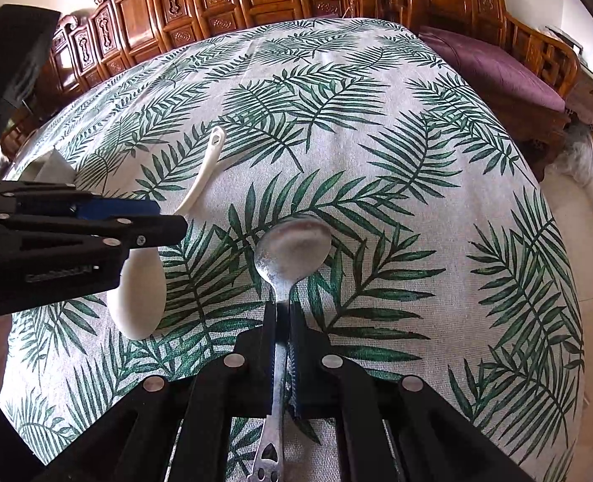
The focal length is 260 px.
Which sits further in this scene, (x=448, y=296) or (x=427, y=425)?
(x=448, y=296)

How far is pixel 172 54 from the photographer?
1.491 ft

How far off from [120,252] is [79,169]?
0.302m

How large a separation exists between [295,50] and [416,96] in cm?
21.7

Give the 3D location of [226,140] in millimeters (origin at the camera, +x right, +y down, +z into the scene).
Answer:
(-62, -90, 213)

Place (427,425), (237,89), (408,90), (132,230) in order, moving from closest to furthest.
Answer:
(427,425), (132,230), (408,90), (237,89)

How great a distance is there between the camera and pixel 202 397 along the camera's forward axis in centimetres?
6.0

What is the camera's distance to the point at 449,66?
0.267 metres

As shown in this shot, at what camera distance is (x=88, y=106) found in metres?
0.423

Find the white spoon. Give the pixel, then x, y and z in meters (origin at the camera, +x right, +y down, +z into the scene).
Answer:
(139, 295), at (-0.089, 0.031, 0.125)

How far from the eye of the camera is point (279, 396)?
0.348 feet

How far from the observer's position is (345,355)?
116 mm

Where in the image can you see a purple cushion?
[506, 77]

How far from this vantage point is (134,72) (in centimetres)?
46.6

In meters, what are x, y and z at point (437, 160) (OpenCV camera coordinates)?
(0.109, -0.062, 0.172)

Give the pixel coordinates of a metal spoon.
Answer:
(292,245)

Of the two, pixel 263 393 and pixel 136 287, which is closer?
pixel 263 393

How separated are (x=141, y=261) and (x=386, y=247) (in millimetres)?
142

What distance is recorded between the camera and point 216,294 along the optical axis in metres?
0.141

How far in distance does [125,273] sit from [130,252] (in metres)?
0.013
